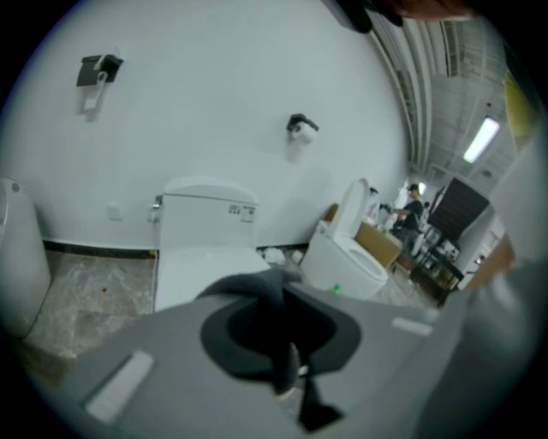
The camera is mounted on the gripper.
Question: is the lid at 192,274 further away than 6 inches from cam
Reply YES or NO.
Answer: YES

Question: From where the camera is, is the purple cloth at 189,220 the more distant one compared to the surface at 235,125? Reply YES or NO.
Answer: No purple cloth in view

